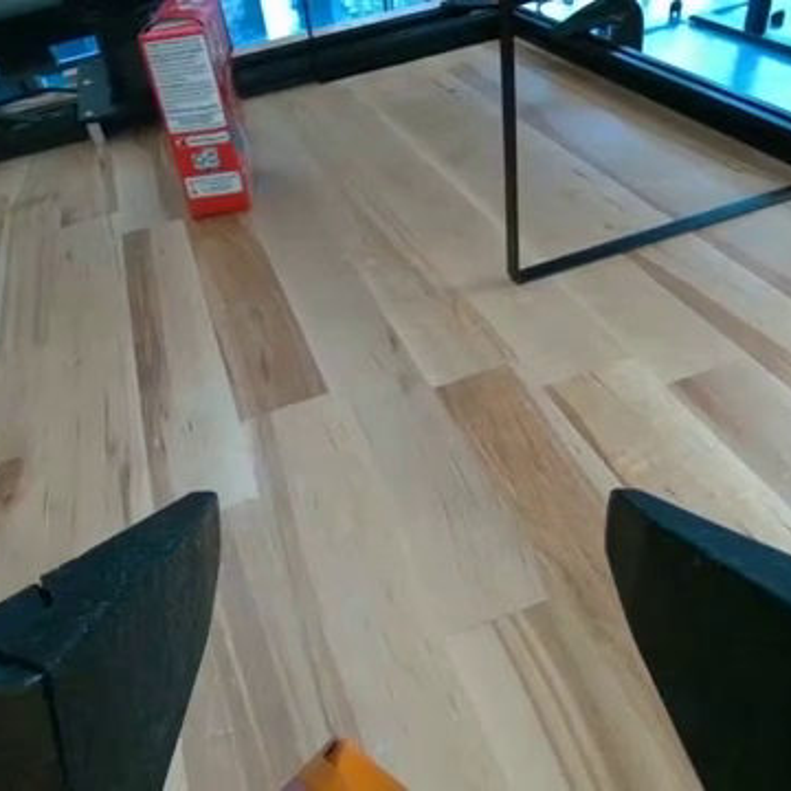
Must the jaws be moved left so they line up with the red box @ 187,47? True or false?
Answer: True.
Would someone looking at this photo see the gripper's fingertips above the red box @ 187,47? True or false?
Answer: False.
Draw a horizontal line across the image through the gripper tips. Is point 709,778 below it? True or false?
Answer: True.
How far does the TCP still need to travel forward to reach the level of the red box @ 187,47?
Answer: 373 millimeters ahead.
